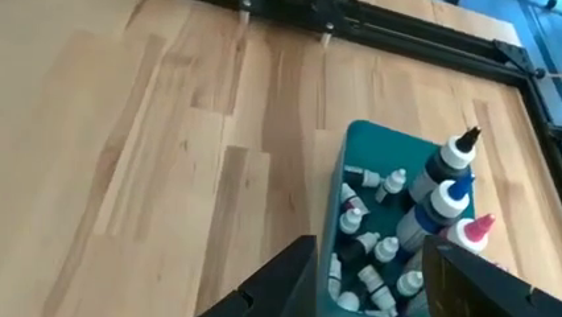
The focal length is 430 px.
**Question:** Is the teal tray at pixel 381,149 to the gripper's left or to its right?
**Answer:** Right.

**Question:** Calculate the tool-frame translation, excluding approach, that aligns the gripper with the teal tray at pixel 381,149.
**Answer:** 3.4 cm right / 6.7 cm down.

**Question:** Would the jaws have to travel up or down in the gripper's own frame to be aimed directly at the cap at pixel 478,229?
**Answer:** Down.

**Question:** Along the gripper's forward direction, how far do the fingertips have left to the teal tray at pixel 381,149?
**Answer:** 30.9 cm.

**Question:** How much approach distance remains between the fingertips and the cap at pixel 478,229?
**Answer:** 18.1 cm.

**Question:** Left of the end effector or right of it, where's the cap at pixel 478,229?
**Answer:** Right.

